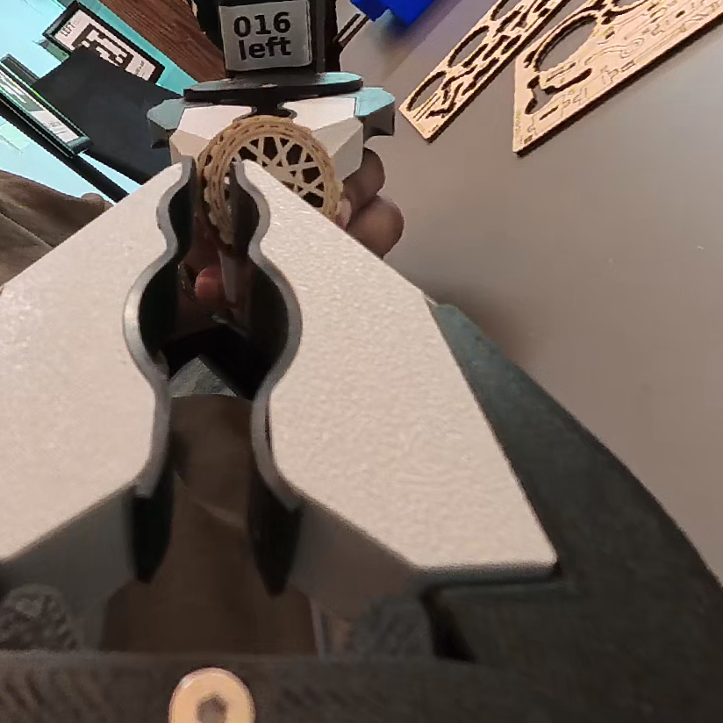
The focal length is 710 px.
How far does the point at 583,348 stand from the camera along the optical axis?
0.217m

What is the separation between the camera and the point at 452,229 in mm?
319

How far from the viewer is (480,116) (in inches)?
14.58

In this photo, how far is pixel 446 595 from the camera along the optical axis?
0.070m

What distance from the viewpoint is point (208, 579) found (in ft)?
0.772

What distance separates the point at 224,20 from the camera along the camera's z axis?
0.273 metres

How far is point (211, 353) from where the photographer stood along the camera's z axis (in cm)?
38.5

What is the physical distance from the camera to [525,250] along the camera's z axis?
0.879 feet
